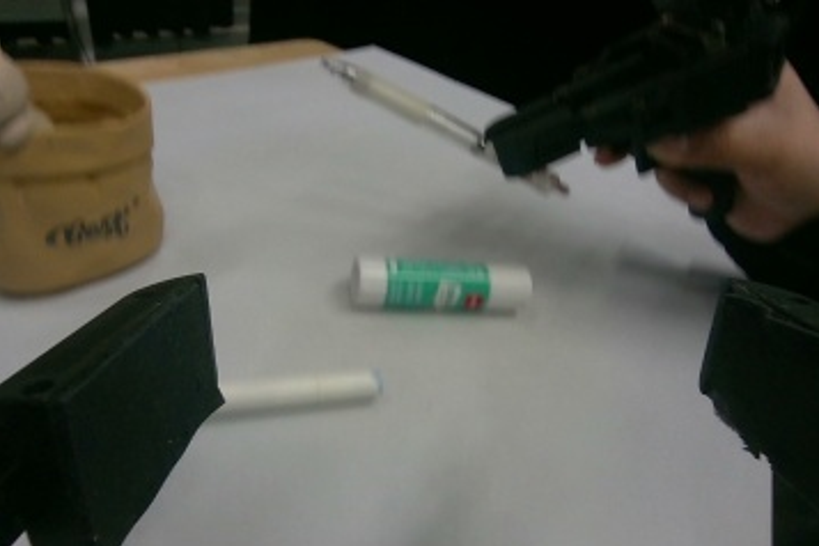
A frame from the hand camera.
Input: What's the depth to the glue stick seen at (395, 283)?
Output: 25 cm
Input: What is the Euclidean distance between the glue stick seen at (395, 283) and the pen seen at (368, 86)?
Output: 9 cm
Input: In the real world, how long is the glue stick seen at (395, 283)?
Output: 10 cm
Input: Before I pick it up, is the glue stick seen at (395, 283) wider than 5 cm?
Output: no
